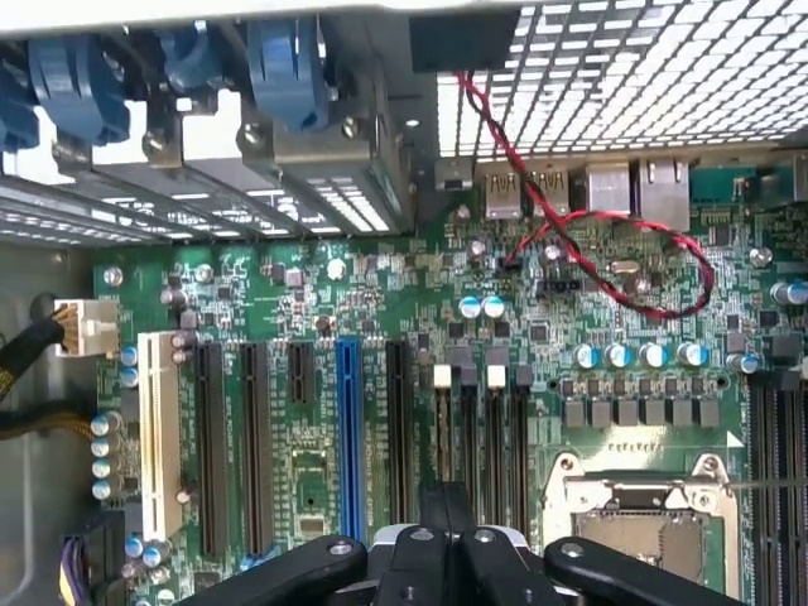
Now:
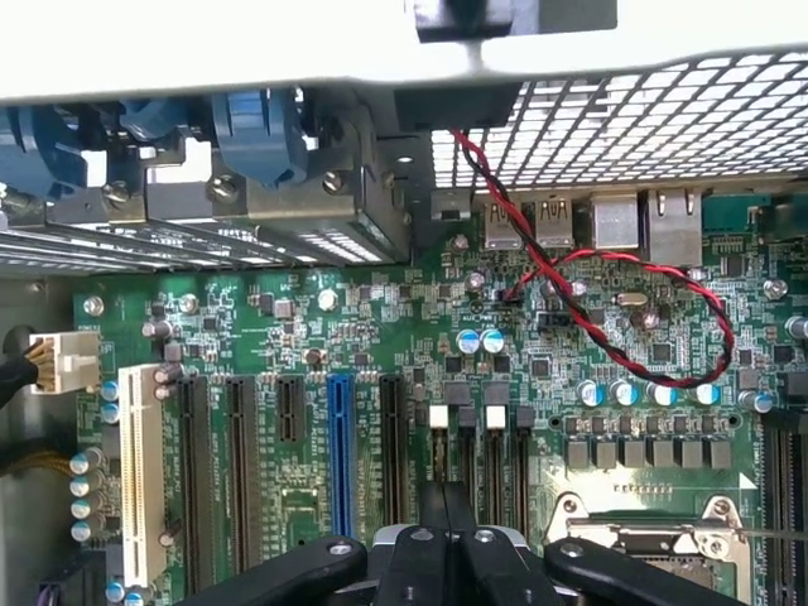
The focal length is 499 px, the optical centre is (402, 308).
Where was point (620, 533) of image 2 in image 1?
[614, 488]
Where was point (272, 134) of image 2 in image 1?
[300, 79]
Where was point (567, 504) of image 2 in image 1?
[564, 462]
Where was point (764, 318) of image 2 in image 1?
[750, 285]
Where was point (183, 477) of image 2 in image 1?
[198, 439]
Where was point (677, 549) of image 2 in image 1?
[668, 504]
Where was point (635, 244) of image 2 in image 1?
[627, 210]
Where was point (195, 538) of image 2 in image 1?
[209, 498]
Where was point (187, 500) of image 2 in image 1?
[202, 461]
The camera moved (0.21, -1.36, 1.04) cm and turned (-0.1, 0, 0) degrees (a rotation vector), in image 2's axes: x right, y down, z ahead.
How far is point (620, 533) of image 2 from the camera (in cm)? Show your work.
Same point in image 1: (614, 488)
Lens distortion: small
With the camera's turn undone = (614, 488) rotated by (0.1, 0, 0) degrees = (614, 487)
Shift in y = 487 - 533 = -46 px
Pixels from centre = 487 - 308 = 179 px
Depth = (focal length × move down - pixels from centre × move ahead) / shift = (499 × (-1.36) - 179 × 1.04) / (-46) = (-678.64 - 186.16) / (-46) = -864.8 / (-46) = 18.8 cm
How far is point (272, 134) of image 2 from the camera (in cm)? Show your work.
Same point in image 1: (300, 79)
Lens distortion: small
With the camera's turn undone = (300, 79) rotated by (0.1, 0, 0) degrees = (300, 78)
Shift in y = 78 - 134 = -56 px
Pixels from centre = 78 - 308 = -230 px
Depth = (focal length × move down - pixels from centre × move ahead) / shift = (499 × (-1.36) - (-230) × 1.04) / (-56) = (-678.64 - (-239.2)) / (-56) = -439.44 / (-56) = 7.8 cm
